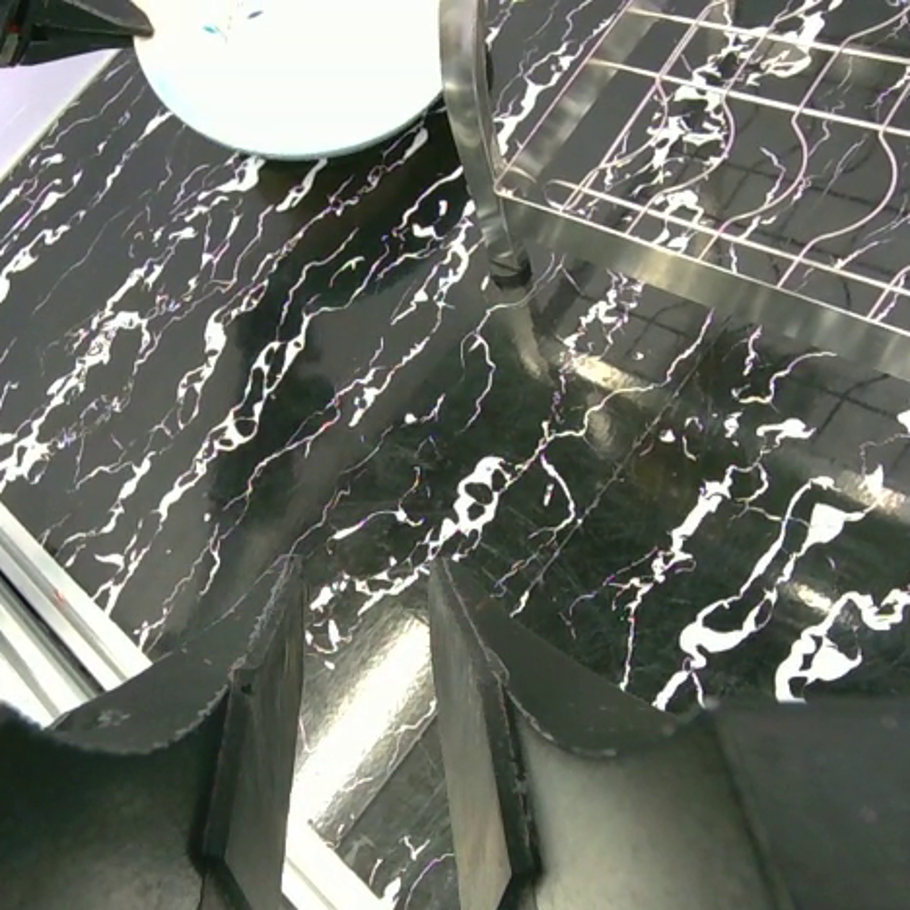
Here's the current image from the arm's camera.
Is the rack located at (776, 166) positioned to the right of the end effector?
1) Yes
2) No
1
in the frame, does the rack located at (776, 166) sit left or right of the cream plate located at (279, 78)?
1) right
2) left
1
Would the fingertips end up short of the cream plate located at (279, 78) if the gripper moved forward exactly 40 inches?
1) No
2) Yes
1
